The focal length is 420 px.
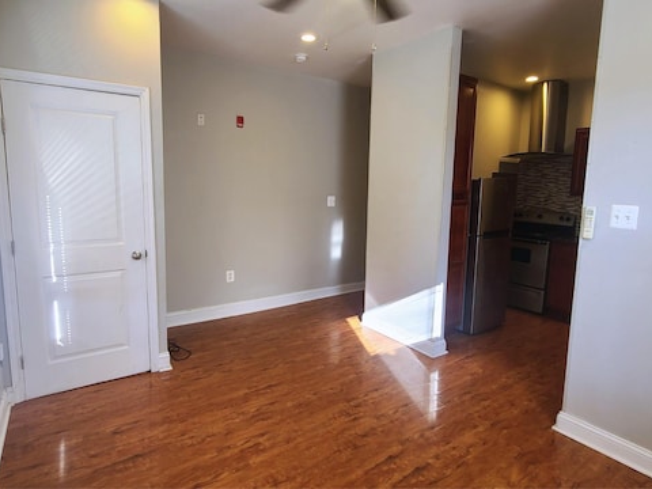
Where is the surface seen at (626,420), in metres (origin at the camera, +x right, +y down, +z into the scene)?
(1.50, 0.88, 2.07)

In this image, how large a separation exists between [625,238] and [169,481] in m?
2.44

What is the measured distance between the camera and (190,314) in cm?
405

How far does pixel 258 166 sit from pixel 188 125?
30.9 inches

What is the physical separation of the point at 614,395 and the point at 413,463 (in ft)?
3.55

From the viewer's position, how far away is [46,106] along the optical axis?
250 cm

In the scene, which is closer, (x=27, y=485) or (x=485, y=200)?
(x=27, y=485)

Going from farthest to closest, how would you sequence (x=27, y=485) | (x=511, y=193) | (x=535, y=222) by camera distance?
(x=535, y=222)
(x=511, y=193)
(x=27, y=485)

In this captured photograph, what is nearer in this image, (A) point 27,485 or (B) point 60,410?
(A) point 27,485

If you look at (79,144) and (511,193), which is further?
(511,193)

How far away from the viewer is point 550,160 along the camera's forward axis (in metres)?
4.84

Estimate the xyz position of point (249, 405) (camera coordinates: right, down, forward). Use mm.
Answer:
(-470, 988, 2590)

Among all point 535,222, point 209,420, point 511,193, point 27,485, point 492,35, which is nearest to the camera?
point 27,485

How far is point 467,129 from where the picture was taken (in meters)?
3.44

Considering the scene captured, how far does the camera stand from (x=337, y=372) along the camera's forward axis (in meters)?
3.05

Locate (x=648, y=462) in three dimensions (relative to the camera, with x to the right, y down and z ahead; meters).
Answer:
(1.55, 1.05, 1.99)

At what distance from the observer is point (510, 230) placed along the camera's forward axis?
397 centimetres

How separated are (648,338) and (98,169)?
3.18m

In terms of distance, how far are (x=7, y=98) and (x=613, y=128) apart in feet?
10.6

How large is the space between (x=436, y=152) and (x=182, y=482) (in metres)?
2.68

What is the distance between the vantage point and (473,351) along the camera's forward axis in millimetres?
3455

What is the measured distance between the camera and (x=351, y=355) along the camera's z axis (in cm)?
336

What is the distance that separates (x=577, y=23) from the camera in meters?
2.95
